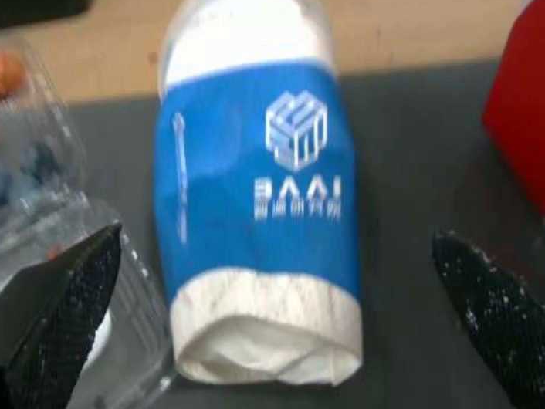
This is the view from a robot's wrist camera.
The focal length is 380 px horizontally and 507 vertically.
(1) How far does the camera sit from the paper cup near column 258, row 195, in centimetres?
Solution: 15 centimetres.
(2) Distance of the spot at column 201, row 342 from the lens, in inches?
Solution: 6 inches.
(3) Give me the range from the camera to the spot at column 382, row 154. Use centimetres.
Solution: 25 centimetres.
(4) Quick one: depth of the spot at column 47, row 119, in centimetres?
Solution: 27 centimetres.
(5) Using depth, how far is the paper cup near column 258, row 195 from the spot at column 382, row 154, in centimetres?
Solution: 12 centimetres.
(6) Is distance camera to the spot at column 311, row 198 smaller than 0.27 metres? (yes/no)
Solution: Yes.
